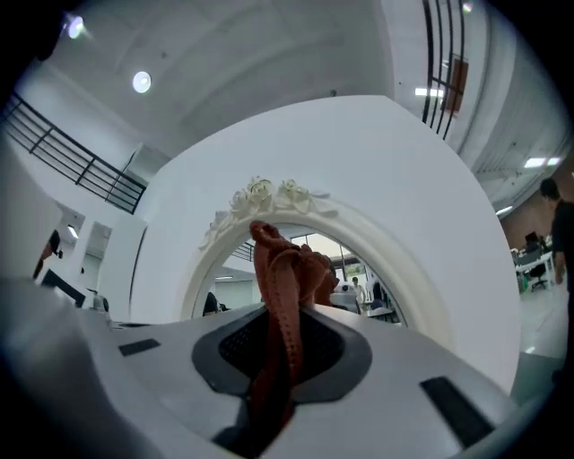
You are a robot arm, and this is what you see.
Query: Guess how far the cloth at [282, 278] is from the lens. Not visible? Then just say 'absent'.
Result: About 8.6cm.
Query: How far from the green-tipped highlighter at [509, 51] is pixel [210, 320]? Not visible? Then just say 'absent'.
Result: absent
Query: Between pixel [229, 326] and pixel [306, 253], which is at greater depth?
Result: Pixel [306, 253].
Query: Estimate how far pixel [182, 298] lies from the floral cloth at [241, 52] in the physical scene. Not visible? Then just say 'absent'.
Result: absent
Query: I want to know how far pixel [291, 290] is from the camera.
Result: Around 8.4cm.
